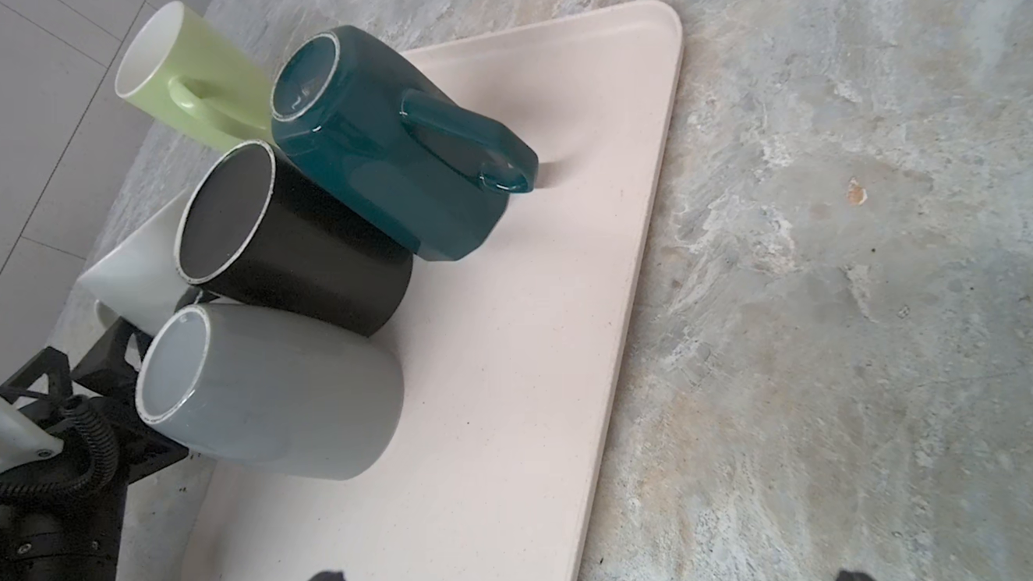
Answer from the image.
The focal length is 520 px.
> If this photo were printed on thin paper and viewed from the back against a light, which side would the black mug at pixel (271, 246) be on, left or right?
right
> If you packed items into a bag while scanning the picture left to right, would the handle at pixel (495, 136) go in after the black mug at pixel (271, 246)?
yes
